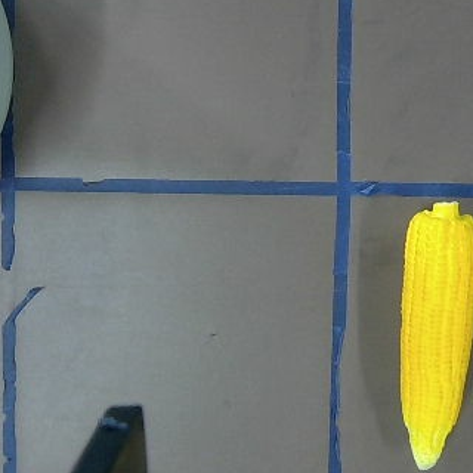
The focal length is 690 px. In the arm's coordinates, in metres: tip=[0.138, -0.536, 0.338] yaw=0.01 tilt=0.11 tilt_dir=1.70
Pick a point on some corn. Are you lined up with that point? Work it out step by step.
Corn: at (441, 249)
Where the gripper would land: (326, 253)
Offset right in the image: about 0.074 m
Offset up in the image: about 0.006 m
Image right, in the arm's axes = (cos(yaw), sin(yaw)) = (cos(0.01), sin(0.01)) = (1.000, 0.010)
Image up, in the arm's axes = (-sin(yaw), cos(yaw)) = (-0.010, 1.000)
Move = offset right * image right + offset up * image up = 0.074 * (1.000, 0.010) + 0.006 * (-0.010, 1.000) = (0.074, 0.007) m
Goal = tip + move = (0.138, -0.536) + (0.074, 0.007) = (0.212, -0.529) m
Distance to move = sqrt(0.074^2 + 0.007^2) = 0.074 m
Lined up (within 0.02 m)? 0.074 >= 0.02, so no
